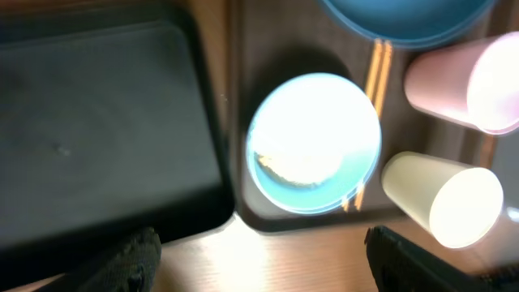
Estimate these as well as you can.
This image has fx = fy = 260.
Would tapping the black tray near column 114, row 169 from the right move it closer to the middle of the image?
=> No.
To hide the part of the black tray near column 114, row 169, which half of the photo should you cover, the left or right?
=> Left.
